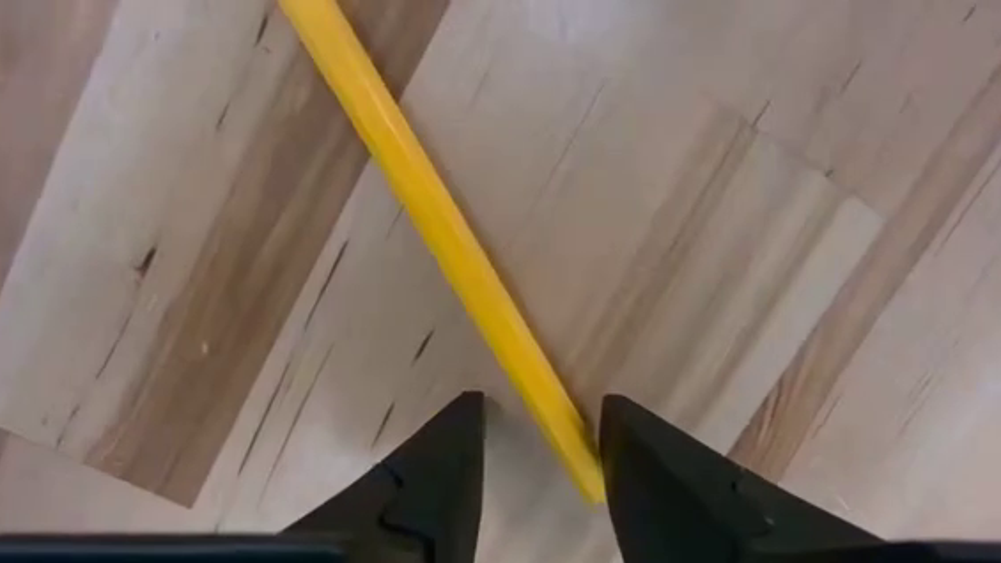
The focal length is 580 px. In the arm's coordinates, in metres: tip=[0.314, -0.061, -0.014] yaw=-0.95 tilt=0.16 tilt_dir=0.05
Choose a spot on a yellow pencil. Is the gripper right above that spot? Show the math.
Yellow pencil: at (326, 29)
Going straight down, the gripper lands at: (551, 423)
Offset right in the picture ≈ -0.037 m
Offset up in the picture ≈ 0.068 m
Picture right, in the arm's axes = (cos(yaw), sin(yaw)) = (cos(-0.95), sin(-0.95)) = (0.582, -0.813)
Picture up, in the arm's axes = (-sin(yaw), cos(yaw)) = (0.813, 0.582)
Move = offset right · picture right + offset up · picture up = -0.037 · (0.582, -0.813) + 0.068 · (0.813, 0.582) = (0.034, 0.070) m
New position = tip + move = (0.314, -0.061) + (0.034, 0.070) = (0.348, 0.009) m
Length of the move = √(0.034² + 0.070²) = 0.078 m
Lined up (within 0.02 m)? 0.078 ≥ 0.02, so no
